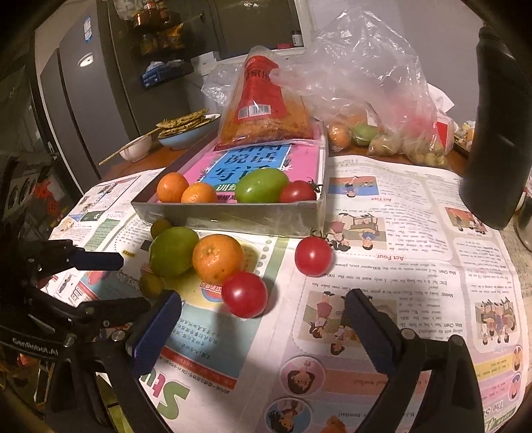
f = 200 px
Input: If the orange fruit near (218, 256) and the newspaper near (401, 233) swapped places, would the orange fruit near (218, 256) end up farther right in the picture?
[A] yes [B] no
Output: A
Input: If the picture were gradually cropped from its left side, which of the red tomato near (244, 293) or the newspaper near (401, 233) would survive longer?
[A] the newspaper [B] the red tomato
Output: A
